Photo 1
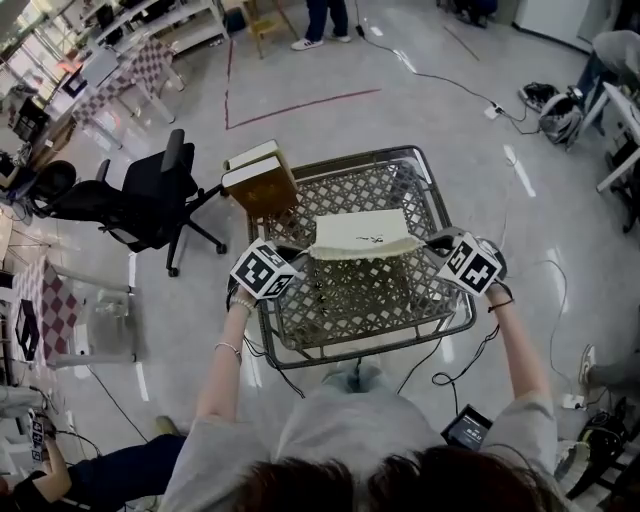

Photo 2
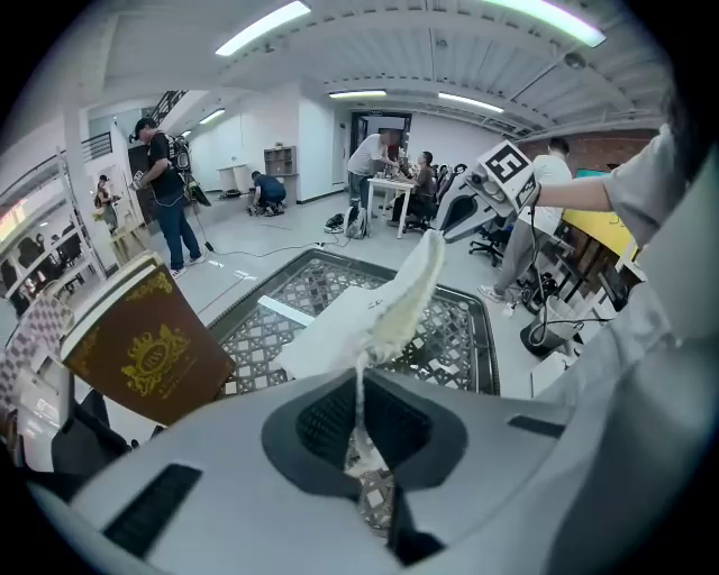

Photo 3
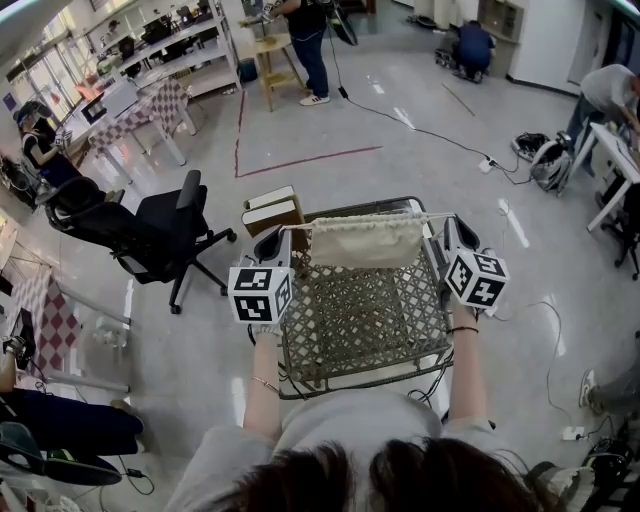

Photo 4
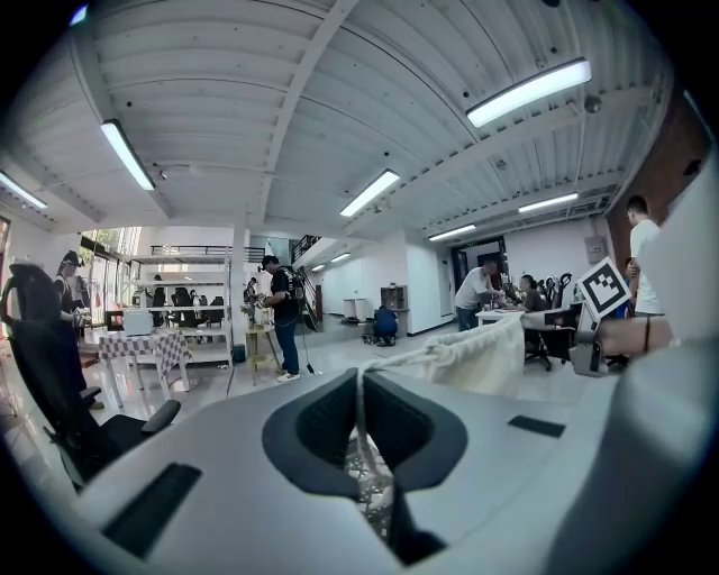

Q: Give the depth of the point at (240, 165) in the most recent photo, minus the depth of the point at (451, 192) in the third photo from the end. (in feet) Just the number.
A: 4.8
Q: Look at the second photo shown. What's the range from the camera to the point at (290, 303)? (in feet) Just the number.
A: 1.3
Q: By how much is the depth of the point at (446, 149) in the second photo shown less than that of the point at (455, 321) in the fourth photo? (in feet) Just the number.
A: 4.7
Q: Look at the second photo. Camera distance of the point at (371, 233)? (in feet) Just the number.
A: 8.4
